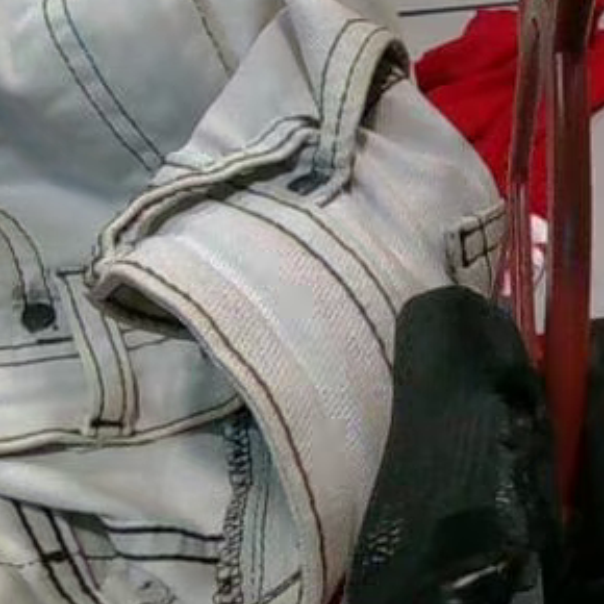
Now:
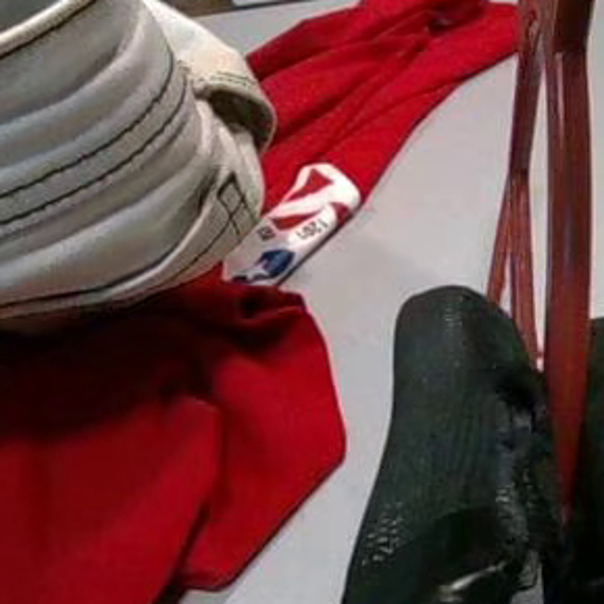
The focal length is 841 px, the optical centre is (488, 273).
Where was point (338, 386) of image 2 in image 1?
hidden
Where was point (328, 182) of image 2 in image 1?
hidden
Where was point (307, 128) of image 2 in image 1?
hidden
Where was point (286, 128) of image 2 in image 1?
hidden
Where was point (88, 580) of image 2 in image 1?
out of view
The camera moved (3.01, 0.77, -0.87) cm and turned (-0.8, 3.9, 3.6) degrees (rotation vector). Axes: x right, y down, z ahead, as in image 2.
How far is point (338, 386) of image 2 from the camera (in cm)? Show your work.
Match in image 1: hidden, so can't triangulate
Depth by eye ≈ 26.2 cm
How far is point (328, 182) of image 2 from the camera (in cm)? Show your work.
Match in image 1: hidden, so can't triangulate
Depth by eye ≈ 37.6 cm
